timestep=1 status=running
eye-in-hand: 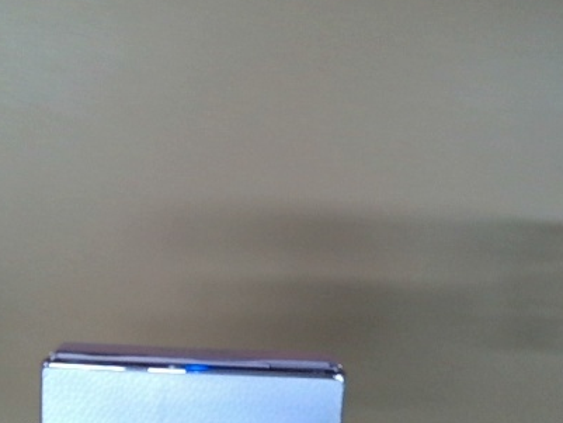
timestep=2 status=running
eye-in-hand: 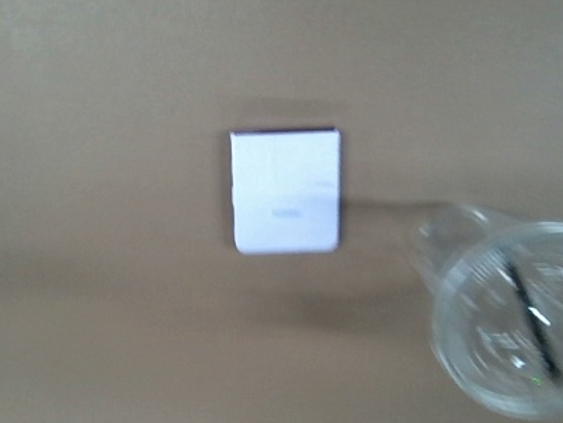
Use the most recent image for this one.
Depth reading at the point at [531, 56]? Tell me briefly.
About 37.9 cm.

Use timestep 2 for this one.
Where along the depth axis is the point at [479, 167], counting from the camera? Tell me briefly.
Maybe 39.5 cm.

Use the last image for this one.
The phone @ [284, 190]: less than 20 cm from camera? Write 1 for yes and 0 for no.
0

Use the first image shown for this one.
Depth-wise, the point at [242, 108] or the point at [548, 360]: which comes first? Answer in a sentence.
The point at [242, 108] sits closer.

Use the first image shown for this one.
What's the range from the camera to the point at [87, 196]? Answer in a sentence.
I'd estimate 38.0 cm.

